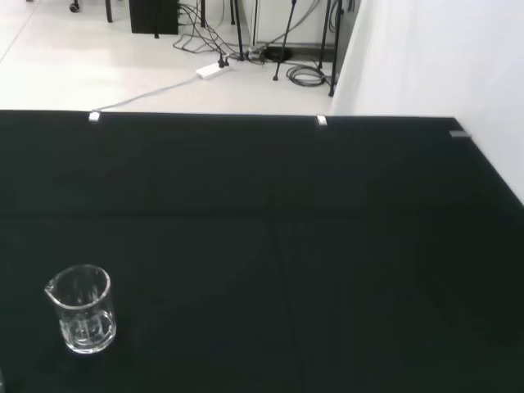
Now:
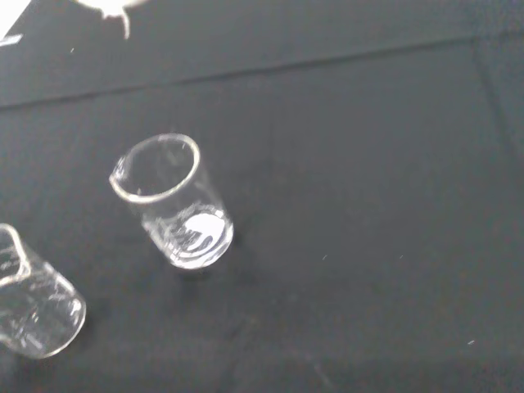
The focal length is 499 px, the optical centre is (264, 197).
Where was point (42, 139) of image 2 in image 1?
out of view
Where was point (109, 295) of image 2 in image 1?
[21, 372]
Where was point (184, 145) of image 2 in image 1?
[97, 273]
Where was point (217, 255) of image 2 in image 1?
[104, 345]
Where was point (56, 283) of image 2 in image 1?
out of view
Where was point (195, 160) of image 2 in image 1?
[106, 284]
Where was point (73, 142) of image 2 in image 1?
out of view
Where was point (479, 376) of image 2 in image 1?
out of view
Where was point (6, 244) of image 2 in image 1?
out of view
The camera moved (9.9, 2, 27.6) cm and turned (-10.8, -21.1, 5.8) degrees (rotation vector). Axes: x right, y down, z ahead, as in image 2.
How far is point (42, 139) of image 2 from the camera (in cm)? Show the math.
In image 1: out of view, so can't triangulate
Depth by eye ≈ 59.8 cm
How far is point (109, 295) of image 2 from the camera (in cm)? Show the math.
In image 1: (21, 372)
Lens distortion: small
With the camera's turn undone = (21, 372) rotated by (10.8, 21.1, -5.8) degrees = (239, 272)
Parallax in x = 239 - 109 = 130 px
Pixels from centre = 239 - 264 = -25 px
Depth = (focal length × move right - pixels from centre × move ahead) / parallax = (499 × 9.9 - (-25) × 27.6) / 130 = (4940.1 - (-690)) / 130 = 5630.1 / 130 = 43.3 cm
